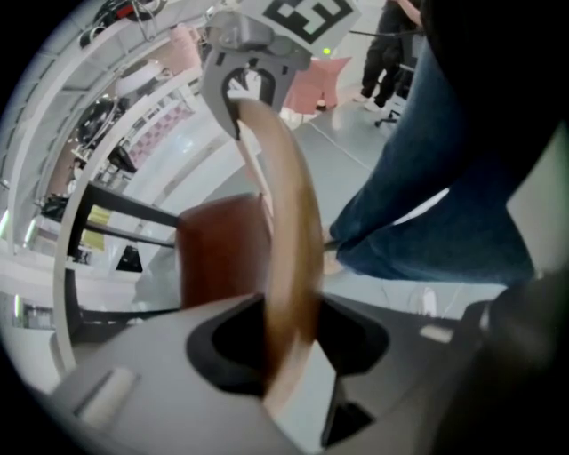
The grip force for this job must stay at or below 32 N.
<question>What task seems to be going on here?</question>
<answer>Gripping or moving a chair</answer>
<question>Could you estimate how far the spot at (220, 288) is from the camera? No need to be exact.</question>
<answer>33cm</answer>
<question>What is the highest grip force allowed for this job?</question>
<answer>32 N</answer>
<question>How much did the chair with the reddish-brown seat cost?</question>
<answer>The photo can't show what the chair cost.</answer>
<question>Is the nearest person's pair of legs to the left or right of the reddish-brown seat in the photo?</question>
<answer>Right</answer>
<question>Please determine how far apart the spot at (234, 273) and the seat at pixel (223, 253) are. No need to be exact.</question>
<answer>6cm</answer>
